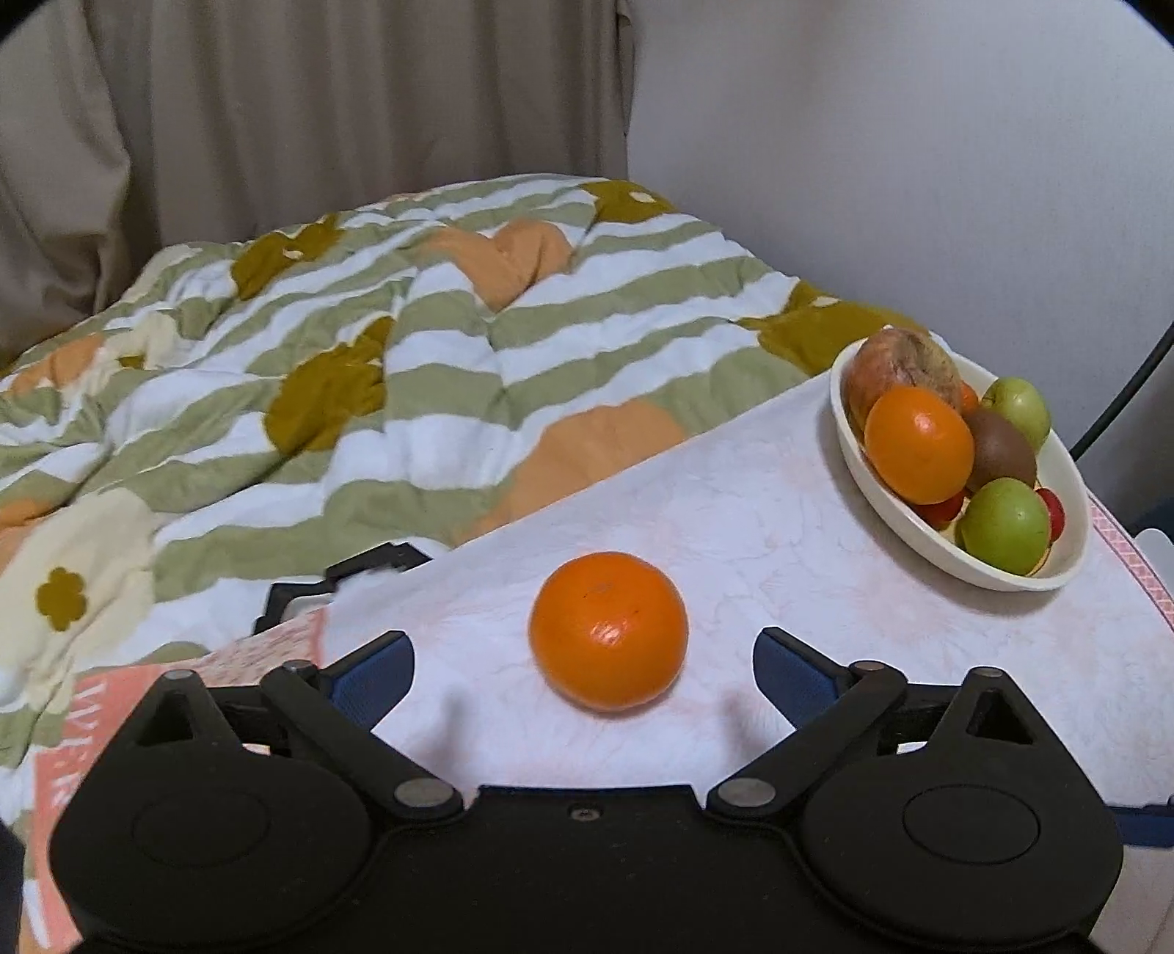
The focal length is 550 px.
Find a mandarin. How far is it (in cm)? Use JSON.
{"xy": [609, 627], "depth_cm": 18.0}
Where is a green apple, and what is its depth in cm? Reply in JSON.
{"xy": [1004, 528], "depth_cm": 21.3}
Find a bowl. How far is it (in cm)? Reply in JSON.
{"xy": [1057, 472], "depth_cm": 26.8}
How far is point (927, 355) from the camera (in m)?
0.255
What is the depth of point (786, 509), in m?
0.262
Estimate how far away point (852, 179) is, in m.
0.717
